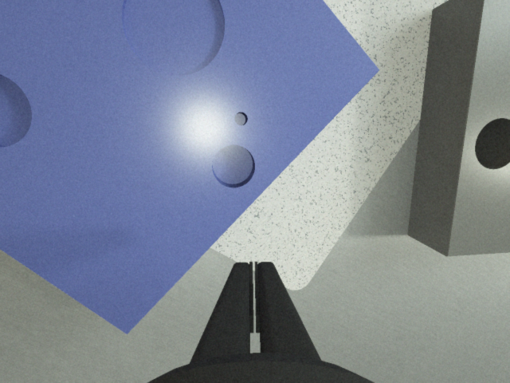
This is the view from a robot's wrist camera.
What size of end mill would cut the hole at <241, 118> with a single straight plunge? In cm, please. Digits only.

0.7

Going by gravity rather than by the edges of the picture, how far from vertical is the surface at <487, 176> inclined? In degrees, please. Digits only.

90

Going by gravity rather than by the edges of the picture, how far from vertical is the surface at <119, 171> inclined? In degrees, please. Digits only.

90

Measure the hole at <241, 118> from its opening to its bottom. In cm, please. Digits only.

1.3

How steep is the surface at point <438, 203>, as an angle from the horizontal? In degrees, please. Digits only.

90

